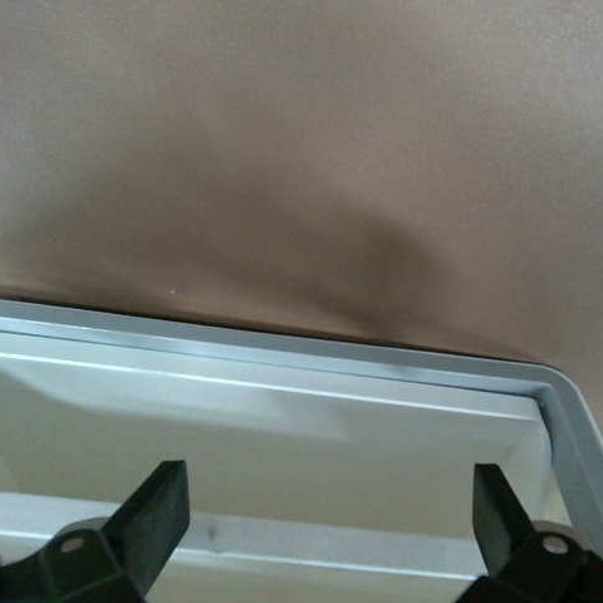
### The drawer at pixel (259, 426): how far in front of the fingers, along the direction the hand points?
50 millimetres from the fingertips.

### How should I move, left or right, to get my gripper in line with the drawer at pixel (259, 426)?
Left, as far as I can tell.

